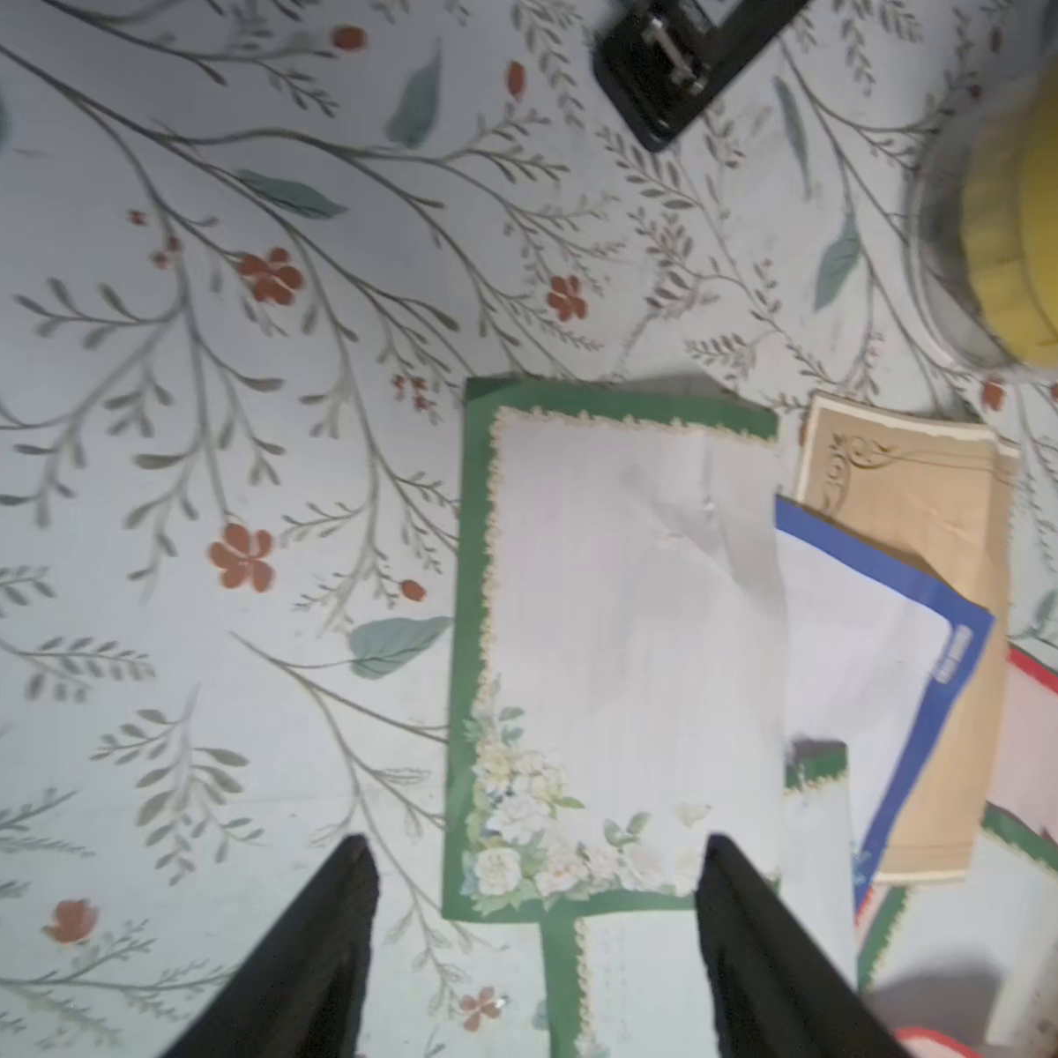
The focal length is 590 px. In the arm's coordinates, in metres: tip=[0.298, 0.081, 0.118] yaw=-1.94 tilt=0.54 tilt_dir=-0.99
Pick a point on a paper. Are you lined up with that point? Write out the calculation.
Paper: at (883, 633)
Going straight down, the gripper lands at: (429, 684)
Gap right in the picture ≈ 0.174 m
Gap up in the picture ≈ 0.006 m
Picture right, in the arm's axes = (cos(yaw), sin(yaw)) = (cos(-1.94), sin(-1.94)) = (-0.361, -0.933)
Picture up, in the arm's axes = (-sin(yaw), cos(yaw)) = (0.933, -0.361)
Move = gap right × picture right + gap up × picture up = 0.174 × (-0.361, -0.933) + 0.006 × (0.933, -0.361) = (-0.057, -0.165) m
Goal = tip + move = (0.298, 0.081) + (-0.057, -0.165) = (0.241, -0.084) m
Length of the move = √((-0.057)² + (-0.165)²) = 0.175 m
Lined up (within 0.02 m)? 0.175 ≥ 0.02, so no
